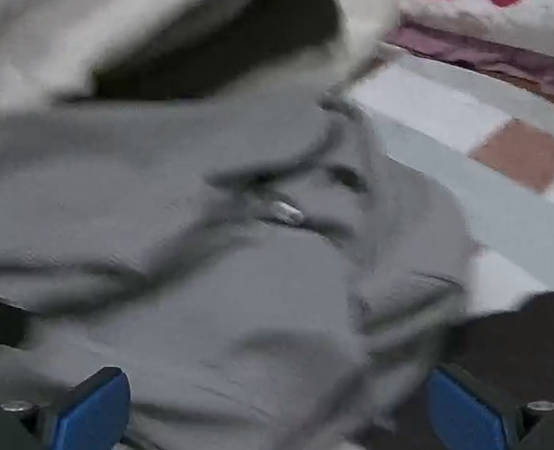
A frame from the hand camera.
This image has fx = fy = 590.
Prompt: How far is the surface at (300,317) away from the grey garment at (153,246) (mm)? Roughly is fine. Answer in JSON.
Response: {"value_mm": 88}

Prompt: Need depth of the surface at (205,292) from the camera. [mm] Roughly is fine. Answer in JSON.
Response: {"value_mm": 306}

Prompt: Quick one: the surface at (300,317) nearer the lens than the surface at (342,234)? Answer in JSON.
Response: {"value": true}

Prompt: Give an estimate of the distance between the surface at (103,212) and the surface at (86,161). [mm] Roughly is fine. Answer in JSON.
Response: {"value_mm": 47}

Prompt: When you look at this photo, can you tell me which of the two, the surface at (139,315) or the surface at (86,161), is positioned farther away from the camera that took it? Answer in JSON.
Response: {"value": "surface at (86,161)"}

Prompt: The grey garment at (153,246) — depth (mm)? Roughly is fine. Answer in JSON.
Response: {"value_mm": 307}

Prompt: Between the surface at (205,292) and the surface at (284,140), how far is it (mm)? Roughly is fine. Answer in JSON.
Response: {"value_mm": 119}

